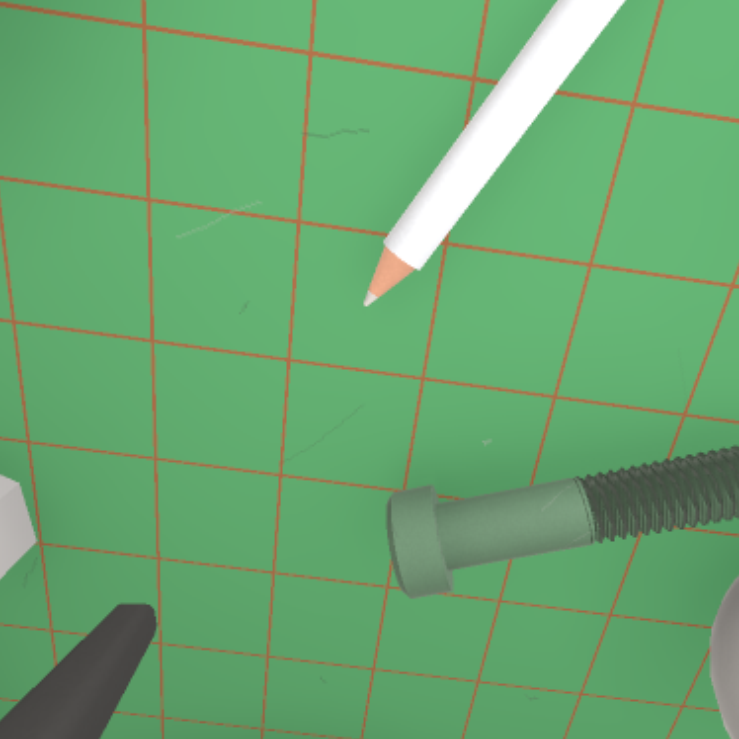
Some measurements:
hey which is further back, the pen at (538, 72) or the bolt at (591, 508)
the bolt
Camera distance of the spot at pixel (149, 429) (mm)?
139 millimetres
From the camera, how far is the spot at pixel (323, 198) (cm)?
11.5 centimetres
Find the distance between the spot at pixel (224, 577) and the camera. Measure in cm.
15.5 centimetres
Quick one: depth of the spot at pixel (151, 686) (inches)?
6.8 inches
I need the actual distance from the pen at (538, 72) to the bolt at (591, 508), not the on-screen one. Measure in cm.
9.0 centimetres
